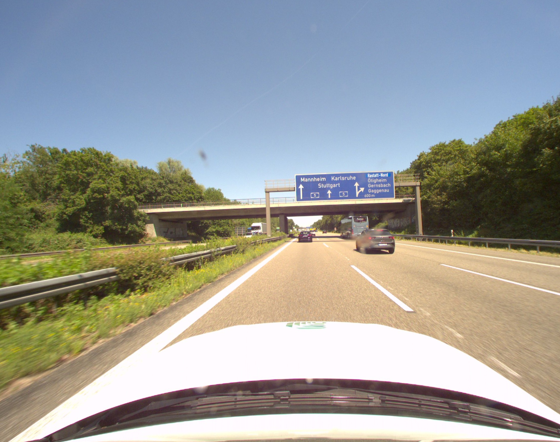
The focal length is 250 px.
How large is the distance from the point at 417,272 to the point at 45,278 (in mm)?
9555

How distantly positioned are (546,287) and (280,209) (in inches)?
1734

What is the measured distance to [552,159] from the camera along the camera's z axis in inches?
584

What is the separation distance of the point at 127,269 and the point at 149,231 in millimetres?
48460

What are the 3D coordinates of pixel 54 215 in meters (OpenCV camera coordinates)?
(-33.71, -0.76, 40.95)

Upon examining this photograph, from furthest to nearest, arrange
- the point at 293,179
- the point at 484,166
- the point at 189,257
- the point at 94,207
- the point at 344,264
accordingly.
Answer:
1. the point at 94,207
2. the point at 293,179
3. the point at 484,166
4. the point at 344,264
5. the point at 189,257

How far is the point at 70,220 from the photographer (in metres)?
44.7

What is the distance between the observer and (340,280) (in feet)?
24.0

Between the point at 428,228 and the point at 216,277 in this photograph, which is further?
the point at 428,228

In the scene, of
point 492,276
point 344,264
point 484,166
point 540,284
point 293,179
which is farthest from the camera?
point 293,179

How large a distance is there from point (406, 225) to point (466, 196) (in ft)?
70.4

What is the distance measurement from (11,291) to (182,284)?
3373 mm

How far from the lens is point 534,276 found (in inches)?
267

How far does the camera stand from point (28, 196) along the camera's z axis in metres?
46.5

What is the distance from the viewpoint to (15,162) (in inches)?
1898

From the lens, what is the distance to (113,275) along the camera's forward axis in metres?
5.94

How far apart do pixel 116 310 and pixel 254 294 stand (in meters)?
2.66

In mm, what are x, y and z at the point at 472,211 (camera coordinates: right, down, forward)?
(19978, -950, 23909)

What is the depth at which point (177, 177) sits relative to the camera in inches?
2663

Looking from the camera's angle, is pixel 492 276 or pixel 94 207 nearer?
pixel 492 276

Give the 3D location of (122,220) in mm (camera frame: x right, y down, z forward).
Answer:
(-29684, -84, 50401)

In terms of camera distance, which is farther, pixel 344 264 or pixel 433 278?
pixel 344 264

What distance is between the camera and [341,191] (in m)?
30.8
